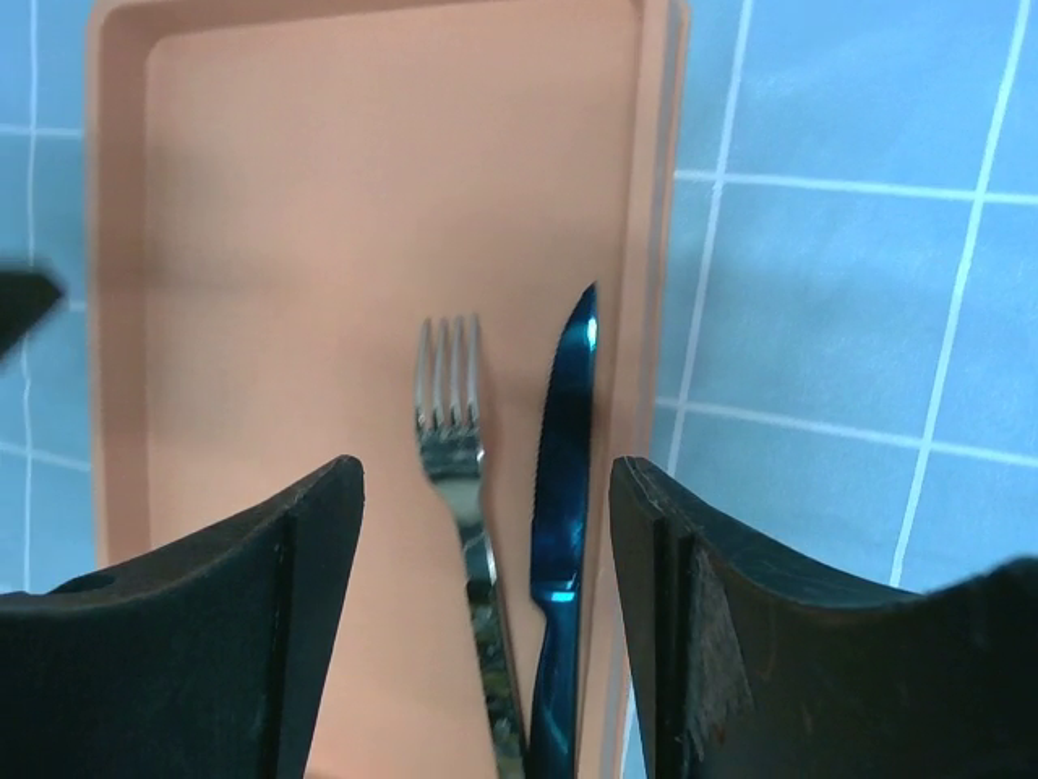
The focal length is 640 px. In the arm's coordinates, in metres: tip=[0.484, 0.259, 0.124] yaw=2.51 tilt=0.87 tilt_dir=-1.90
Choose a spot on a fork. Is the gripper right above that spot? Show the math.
Fork: pixel (445, 421)
Spot straight below the gripper: (569, 428)
Offset right in the picture ≈ -0.046 m
Offset up in the picture ≈ 0.002 m
Picture right, in the arm's axes = (cos(yaw), sin(yaw)) = (cos(2.51), sin(2.51)) = (-0.807, 0.590)
Picture up, in the arm's axes = (-sin(yaw), cos(yaw)) = (-0.590, -0.807)
Move = offset right * picture right + offset up * picture up = -0.046 * (-0.807, 0.590) + 0.002 * (-0.590, -0.807) = (0.036, -0.029) m
New position = tip + move = (0.484, 0.259) + (0.036, -0.029) = (0.520, 0.230) m
Length of the move = sqrt(0.036^2 + (-0.029)^2) = 0.046 m
Lined up (within 0.02 m)? 0.046 >= 0.02, so no
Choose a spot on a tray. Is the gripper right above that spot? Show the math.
Tray: pixel (326, 174)
Spot straight below the gripper: (569, 428)
Offset right in the picture ≈ -0.108 m
Offset up in the picture ≈ 0.102 m
Picture right, in the arm's axes = (cos(yaw), sin(yaw)) = (cos(2.51), sin(2.51)) = (-0.807, 0.590)
Picture up, in the arm's axes = (-sin(yaw), cos(yaw)) = (-0.590, -0.807)
Move = offset right * picture right + offset up * picture up = -0.108 * (-0.807, 0.590) + 0.102 * (-0.590, -0.807) = (0.027, -0.146) m
New position = tip + move = (0.484, 0.259) + (0.027, -0.146) = (0.511, 0.113) m
Length of the move = sqrt(0.027^2 + (-0.146)^2) = 0.148 m
Lined up (within 0.02 m)? 0.148 >= 0.02, so no
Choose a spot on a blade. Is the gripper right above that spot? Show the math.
Blade: pixel (563, 458)
Spot straight below the gripper: (569, 428)
Offset right in the picture ≈ -0.002 m
Offset up in the picture ≈ -0.010 m
Picture right, in the arm's axes = (cos(yaw), sin(yaw)) = (cos(2.51), sin(2.51)) = (-0.807, 0.590)
Picture up, in the arm's axes = (-sin(yaw), cos(yaw)) = (-0.590, -0.807)
Move = offset right * picture right + offset up * picture up = -0.002 * (-0.807, 0.590) + (-0.010) * (-0.590, -0.807) = (0.008, 0.007) m
New position = tip + move = (0.484, 0.259) + (0.008, 0.007) = (0.492, 0.266) m
Length of the move = sqrt(0.008^2 + 0.007^2) = 0.011 m
Lined up (within 0.02 m)? 0.011 < 0.02, so yes
